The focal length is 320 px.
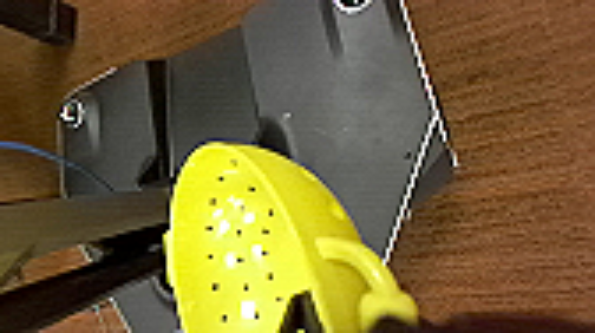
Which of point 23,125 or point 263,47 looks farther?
point 23,125

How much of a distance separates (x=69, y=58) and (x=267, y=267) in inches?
42.13

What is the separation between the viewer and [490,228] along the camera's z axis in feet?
2.009

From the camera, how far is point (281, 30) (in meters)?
0.469

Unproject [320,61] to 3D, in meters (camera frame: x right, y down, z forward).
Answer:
(0.033, -0.145, 0.443)

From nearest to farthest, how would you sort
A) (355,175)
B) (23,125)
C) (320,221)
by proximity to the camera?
(320,221)
(355,175)
(23,125)

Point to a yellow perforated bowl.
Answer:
(267, 249)

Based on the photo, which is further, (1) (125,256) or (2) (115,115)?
(2) (115,115)

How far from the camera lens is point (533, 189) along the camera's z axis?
572 millimetres

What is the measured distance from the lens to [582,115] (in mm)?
521

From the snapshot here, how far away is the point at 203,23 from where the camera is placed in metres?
0.815

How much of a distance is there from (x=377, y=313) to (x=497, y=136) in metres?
0.610

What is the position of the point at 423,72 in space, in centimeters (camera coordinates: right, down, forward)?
(15.4, -11.5, 39.1)

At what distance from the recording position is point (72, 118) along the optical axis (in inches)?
23.29

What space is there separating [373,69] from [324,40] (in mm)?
83

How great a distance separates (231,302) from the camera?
0.637 ft

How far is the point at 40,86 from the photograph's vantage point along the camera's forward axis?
1009 millimetres

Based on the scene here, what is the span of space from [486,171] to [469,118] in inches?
4.53
